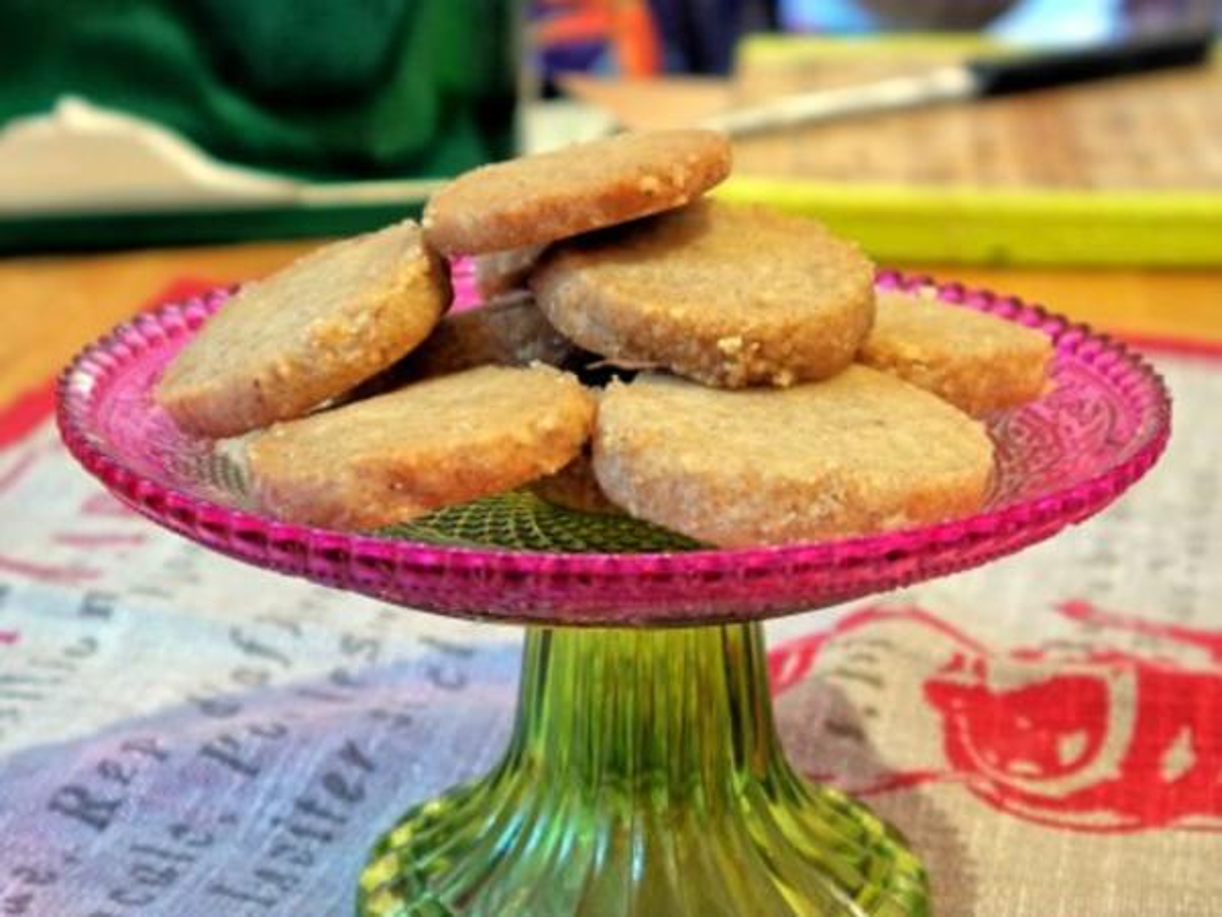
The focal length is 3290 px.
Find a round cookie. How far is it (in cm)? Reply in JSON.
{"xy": [787, 457], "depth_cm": 49.6}
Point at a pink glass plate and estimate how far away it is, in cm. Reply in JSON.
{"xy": [630, 589], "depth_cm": 47.8}
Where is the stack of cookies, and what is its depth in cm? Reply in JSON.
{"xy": [609, 363], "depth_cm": 53.7}
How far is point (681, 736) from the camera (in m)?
0.578
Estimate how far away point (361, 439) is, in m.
0.503
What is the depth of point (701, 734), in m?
0.579
